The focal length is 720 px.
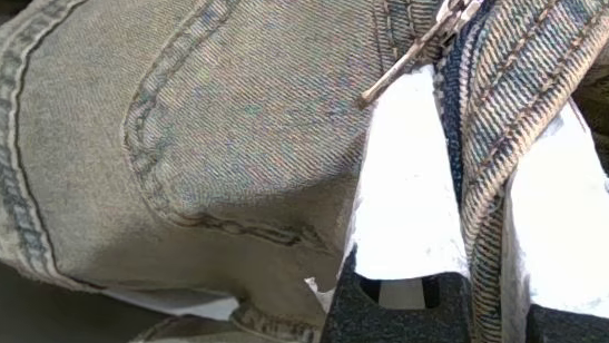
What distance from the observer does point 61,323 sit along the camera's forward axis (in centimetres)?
65.8

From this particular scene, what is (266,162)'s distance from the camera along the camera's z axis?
15.0cm

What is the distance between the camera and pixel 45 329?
2.204 ft

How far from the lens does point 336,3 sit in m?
0.142
